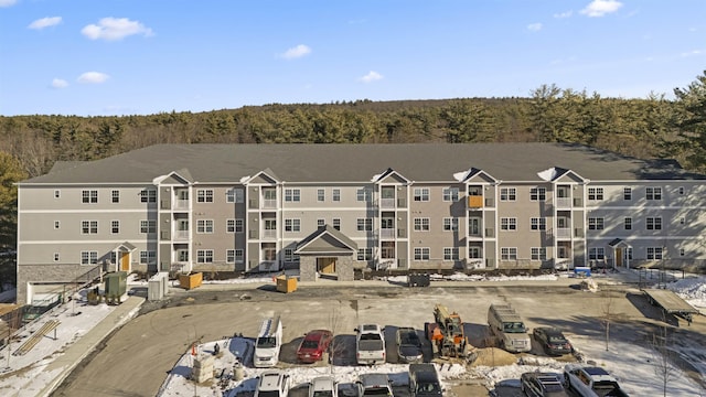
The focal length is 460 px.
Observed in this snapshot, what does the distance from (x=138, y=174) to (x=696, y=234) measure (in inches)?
2208

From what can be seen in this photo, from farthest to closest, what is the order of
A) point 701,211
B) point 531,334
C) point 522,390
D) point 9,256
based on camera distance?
point 9,256 → point 701,211 → point 531,334 → point 522,390

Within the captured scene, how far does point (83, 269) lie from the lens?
1726 inches

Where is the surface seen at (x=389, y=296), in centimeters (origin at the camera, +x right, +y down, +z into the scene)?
(300, 792, 3697)

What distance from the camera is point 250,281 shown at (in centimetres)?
4172

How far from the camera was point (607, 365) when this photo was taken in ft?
77.9

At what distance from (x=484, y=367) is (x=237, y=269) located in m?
28.5

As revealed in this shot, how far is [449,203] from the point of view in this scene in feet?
151

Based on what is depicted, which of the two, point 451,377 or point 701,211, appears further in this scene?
point 701,211

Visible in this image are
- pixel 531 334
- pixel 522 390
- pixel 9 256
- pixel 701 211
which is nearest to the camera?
pixel 522 390

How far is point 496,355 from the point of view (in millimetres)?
24734

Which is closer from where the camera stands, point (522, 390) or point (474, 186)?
point (522, 390)

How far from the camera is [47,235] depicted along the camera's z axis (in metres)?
43.8

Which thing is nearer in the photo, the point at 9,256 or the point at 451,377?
the point at 451,377

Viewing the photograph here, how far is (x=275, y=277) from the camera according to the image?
42469 mm

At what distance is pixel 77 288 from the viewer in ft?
134

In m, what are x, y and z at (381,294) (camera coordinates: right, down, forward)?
(2.31, 7.91, 37.34)

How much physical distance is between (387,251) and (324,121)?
116 feet

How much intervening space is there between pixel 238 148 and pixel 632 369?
41.9 m

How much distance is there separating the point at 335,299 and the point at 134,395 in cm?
1705

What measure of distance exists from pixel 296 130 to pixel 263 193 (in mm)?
32859

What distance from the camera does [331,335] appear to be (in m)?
27.0

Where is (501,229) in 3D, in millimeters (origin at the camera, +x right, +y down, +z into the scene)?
(14983, 3175, 46000)
